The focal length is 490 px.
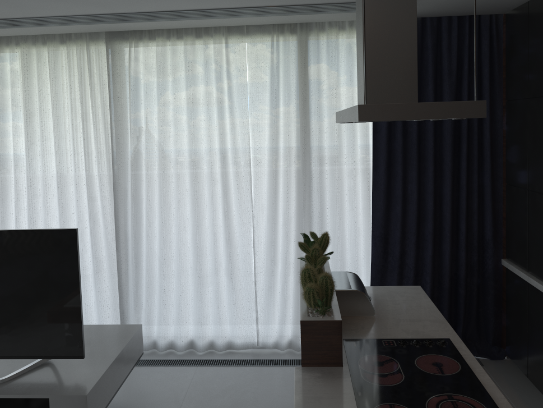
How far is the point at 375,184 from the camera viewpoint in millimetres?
3759

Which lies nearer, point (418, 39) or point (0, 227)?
point (418, 39)

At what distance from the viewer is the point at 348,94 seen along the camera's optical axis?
372 cm

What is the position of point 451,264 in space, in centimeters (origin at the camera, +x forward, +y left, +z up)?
(379, -135, -45)

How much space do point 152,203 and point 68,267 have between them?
1353 mm

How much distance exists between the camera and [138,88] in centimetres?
380

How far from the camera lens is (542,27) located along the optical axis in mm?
2952

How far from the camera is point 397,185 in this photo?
3750mm

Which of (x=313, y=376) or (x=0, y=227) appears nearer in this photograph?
(x=313, y=376)

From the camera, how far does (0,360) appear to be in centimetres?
292

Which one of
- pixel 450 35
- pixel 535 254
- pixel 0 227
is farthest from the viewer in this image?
pixel 0 227

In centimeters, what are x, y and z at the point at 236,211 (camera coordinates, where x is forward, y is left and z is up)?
(393, 28, -6)

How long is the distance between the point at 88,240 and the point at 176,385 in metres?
1.35

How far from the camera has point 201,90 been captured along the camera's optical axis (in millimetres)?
3812

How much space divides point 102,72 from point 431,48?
252 cm

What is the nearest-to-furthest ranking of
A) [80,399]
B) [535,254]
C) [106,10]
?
[80,399]
[106,10]
[535,254]

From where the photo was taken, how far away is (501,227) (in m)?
3.78

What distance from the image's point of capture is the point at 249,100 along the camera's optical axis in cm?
377

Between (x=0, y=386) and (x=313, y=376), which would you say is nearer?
(x=313, y=376)

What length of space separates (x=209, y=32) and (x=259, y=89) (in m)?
0.58

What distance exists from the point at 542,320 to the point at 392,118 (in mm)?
2227

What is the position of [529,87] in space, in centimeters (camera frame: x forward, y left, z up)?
(318, -168, 75)

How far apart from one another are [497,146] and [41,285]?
10.5 feet
